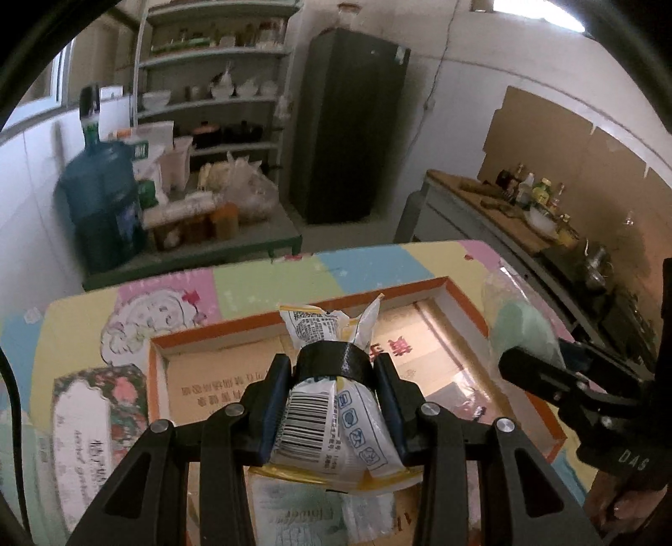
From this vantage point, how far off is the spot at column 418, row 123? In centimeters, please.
152.4 centimeters

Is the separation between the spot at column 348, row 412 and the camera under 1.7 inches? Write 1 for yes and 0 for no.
0

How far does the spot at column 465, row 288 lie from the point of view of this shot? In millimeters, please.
322 millimeters

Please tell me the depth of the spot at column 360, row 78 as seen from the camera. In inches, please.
47.5 inches

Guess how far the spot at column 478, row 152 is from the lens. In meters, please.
1.208 meters

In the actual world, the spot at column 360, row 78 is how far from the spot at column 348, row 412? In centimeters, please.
179.9 centimeters

